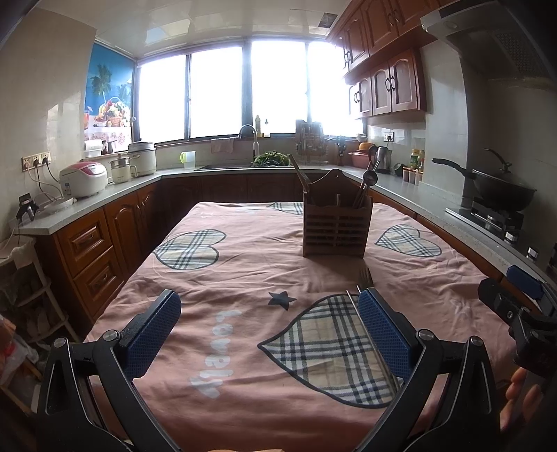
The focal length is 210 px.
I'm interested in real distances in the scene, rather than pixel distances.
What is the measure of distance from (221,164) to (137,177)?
2.641ft

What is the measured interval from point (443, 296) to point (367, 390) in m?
0.247

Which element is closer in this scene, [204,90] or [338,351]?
[338,351]

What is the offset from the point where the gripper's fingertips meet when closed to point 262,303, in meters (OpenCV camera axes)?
(-0.008, 0.082, 0.188)

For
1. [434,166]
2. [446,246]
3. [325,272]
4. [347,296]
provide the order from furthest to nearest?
[434,166], [446,246], [325,272], [347,296]

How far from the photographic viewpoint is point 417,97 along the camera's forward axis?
32.28 inches

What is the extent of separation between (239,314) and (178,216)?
1554 mm

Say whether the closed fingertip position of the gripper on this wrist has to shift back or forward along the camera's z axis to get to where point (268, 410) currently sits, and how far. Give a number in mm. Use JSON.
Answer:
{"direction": "forward", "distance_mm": 26}

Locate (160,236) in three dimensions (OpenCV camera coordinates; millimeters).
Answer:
(-864, 67, 1580)

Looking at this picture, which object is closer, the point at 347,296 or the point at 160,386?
the point at 160,386

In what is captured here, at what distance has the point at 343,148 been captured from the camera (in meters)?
1.830

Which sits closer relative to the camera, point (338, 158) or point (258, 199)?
point (258, 199)

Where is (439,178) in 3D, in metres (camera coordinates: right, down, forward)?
(0.891, -0.257, 0.834)

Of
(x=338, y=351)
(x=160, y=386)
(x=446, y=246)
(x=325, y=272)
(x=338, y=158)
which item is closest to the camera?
(x=160, y=386)

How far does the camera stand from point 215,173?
5.023 feet

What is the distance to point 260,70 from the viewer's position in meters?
1.888

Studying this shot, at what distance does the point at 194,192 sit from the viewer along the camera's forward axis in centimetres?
159.9

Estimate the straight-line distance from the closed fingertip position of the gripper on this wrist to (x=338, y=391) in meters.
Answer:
0.170

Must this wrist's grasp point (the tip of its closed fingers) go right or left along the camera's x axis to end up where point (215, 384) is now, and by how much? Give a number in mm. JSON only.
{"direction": "left", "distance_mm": 57}

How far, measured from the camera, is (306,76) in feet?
6.215

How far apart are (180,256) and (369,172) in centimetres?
46.0

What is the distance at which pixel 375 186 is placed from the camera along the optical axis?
102.4 centimetres

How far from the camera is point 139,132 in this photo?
2056 mm

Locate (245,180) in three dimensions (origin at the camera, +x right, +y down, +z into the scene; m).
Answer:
(-0.168, -0.355, 1.571)

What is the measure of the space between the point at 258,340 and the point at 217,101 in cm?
239.7

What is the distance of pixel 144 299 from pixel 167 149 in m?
2.124

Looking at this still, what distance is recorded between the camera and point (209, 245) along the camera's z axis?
0.508 metres
